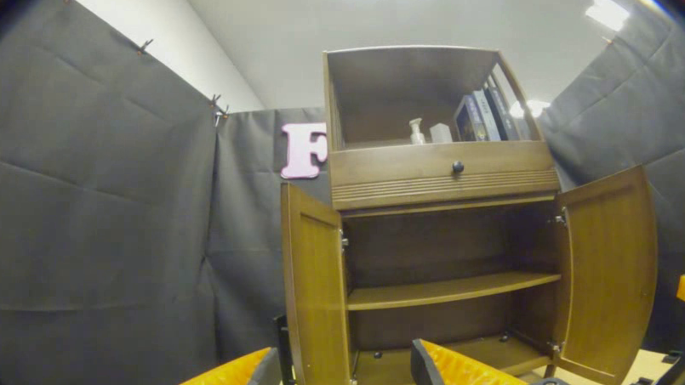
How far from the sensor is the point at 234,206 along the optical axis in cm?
126.1

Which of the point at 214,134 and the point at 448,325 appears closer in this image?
the point at 448,325

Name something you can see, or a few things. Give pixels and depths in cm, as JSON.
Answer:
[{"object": "wooden shoe cabinet", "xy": [444, 173], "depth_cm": 62.2}]

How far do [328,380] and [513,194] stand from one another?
2.008ft

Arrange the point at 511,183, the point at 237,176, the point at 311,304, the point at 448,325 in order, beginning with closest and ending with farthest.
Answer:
the point at 311,304 < the point at 511,183 < the point at 448,325 < the point at 237,176

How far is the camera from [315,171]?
1.391m

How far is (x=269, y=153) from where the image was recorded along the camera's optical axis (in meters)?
1.432

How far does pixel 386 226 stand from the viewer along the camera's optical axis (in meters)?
0.915

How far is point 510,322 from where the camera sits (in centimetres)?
76.3

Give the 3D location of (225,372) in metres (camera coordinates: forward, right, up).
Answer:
(0.115, -0.070, -0.118)

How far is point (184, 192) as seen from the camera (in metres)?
1.105

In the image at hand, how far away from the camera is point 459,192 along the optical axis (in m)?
0.598

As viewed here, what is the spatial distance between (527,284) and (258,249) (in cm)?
105.8

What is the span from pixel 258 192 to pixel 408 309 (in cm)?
92.3

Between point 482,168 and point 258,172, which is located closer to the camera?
point 482,168

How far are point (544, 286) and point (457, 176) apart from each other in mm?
458

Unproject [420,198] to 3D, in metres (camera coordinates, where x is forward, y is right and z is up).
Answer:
(0.600, 0.178, -0.014)

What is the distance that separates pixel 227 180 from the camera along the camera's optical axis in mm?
1330
